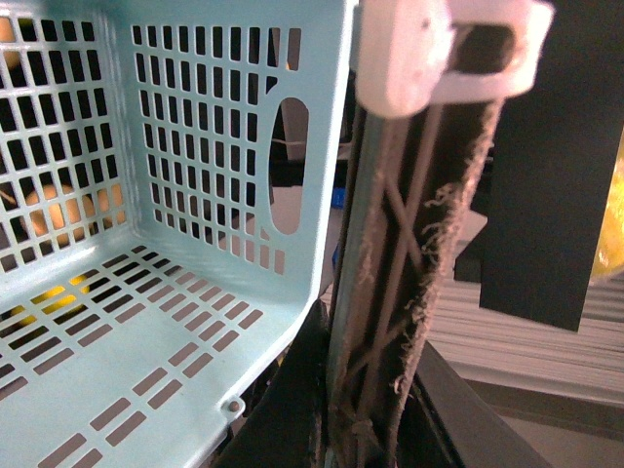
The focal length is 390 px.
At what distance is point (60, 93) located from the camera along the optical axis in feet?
0.946

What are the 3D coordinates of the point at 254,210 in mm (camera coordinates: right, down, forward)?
(-45, -23, 310)

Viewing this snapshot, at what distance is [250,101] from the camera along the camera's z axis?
27.1 cm

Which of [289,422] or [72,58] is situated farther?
[72,58]

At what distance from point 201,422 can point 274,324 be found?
0.299 ft

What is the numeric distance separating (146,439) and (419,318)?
22.3 centimetres

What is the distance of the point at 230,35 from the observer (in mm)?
258

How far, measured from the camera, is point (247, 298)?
1.083 ft

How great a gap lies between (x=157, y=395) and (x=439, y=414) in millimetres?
235

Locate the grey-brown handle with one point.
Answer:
(400, 292)

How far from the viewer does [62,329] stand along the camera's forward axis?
28.9 cm

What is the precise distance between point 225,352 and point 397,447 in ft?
0.731

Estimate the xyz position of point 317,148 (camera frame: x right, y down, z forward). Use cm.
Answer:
(0.4, -5.9, 25.4)

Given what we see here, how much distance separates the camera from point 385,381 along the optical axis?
0.217 feet

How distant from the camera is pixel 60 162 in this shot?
30.1 cm

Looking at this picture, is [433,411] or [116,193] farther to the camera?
[116,193]

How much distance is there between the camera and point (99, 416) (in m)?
0.237

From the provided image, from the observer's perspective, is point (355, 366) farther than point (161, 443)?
No
